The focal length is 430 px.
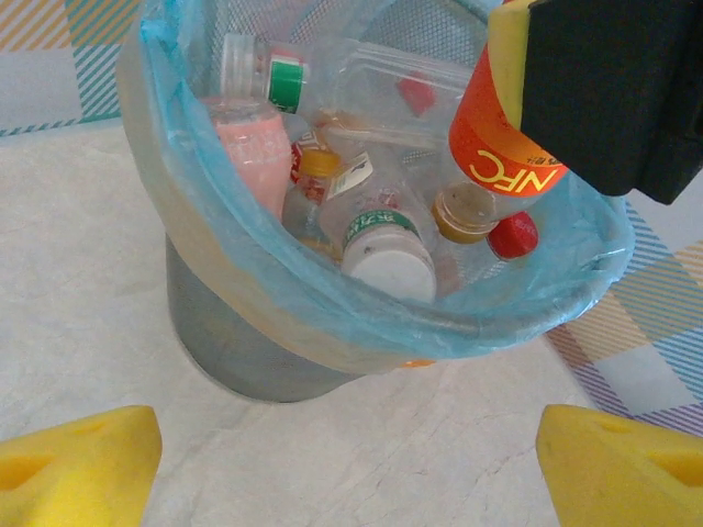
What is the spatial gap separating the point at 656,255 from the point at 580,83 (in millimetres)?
499

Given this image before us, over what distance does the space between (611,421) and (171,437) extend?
353 mm

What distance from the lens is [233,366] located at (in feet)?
1.026

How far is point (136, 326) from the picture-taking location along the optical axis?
1.253 ft

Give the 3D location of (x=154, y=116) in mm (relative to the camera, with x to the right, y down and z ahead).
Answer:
(-67, -52, 149)

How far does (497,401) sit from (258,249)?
445 millimetres

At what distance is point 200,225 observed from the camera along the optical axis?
0.147 meters

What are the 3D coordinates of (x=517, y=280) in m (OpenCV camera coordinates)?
(0.086, 0.008, 0.215)

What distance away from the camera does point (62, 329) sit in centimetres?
35.8

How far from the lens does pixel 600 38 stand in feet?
0.328

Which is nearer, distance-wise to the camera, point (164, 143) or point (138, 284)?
point (164, 143)

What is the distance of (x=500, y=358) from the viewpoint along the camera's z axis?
53.1 centimetres

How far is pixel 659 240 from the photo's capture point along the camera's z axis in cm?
49.4

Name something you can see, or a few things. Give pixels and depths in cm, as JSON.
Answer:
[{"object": "orange-red label", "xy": [501, 132], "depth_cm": 16.8}]

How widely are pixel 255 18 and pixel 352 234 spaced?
6.51 inches

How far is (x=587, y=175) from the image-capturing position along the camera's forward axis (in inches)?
4.81

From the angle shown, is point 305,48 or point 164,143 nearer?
point 164,143

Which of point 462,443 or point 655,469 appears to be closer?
point 655,469
